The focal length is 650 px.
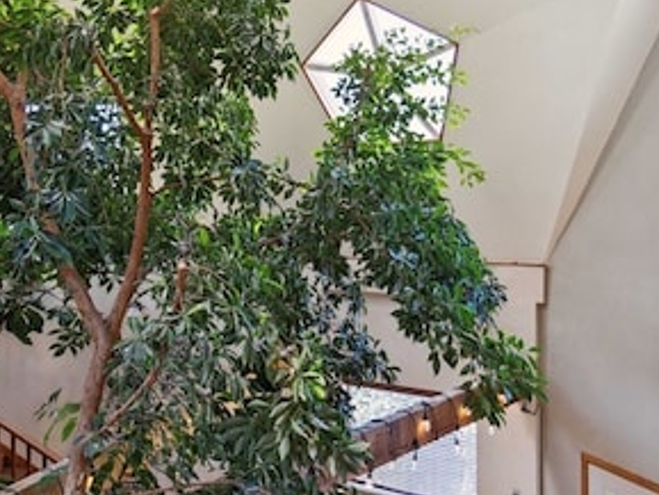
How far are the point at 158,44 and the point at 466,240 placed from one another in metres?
1.81

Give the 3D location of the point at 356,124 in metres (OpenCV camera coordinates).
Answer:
(0.12, -0.62, 3.29)

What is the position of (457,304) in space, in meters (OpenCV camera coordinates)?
(0.59, 0.27, 3.20)

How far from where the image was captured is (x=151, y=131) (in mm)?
2638

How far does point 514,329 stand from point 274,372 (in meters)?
3.86

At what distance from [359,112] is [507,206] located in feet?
8.89

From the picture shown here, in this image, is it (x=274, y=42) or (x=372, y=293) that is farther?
(x=372, y=293)

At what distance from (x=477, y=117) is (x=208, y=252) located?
3.32m

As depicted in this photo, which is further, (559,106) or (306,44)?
(306,44)

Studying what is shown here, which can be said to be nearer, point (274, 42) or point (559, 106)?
point (274, 42)

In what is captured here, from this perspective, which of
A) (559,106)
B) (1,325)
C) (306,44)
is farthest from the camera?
(306,44)

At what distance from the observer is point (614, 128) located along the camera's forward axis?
16.2 ft

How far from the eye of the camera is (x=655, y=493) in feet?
16.0

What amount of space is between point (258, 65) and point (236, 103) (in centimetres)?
20

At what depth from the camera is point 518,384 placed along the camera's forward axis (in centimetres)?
348

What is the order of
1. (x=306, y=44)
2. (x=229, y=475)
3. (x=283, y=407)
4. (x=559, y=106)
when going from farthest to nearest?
(x=306, y=44) → (x=559, y=106) → (x=229, y=475) → (x=283, y=407)

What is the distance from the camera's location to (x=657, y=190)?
4727 millimetres

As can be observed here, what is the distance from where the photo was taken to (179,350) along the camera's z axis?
2253mm

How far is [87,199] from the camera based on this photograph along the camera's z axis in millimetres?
2544

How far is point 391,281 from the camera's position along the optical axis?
311cm

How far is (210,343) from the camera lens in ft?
7.18

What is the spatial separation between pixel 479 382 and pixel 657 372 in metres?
2.02

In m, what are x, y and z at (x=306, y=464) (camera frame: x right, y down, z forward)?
(-0.09, 0.75, 2.30)
